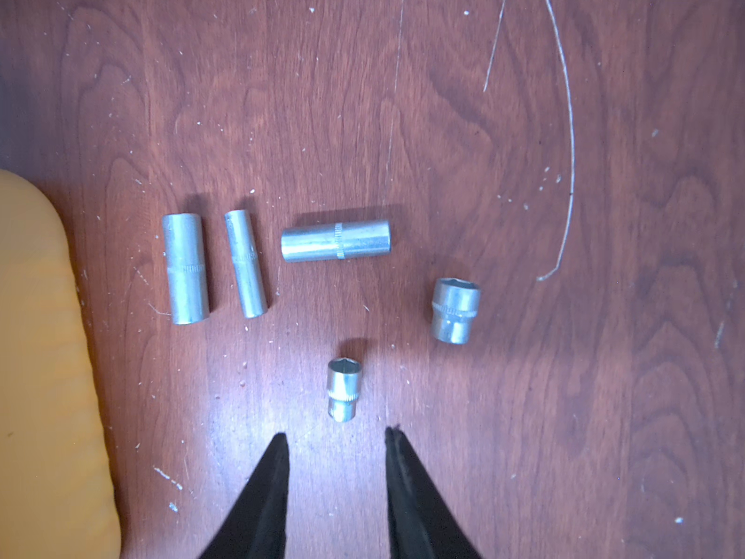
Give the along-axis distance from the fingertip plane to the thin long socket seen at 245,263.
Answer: 7 cm.
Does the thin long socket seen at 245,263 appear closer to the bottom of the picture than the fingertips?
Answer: No.
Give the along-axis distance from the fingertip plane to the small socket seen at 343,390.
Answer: 4 cm.
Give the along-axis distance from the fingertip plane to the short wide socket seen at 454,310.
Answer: 4 cm.
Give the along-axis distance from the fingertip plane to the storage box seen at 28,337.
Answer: 4 cm.
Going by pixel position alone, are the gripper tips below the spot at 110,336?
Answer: Yes.
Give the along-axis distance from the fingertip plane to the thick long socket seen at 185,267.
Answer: 7 cm.
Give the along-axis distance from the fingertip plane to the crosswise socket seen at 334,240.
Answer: 6 cm.
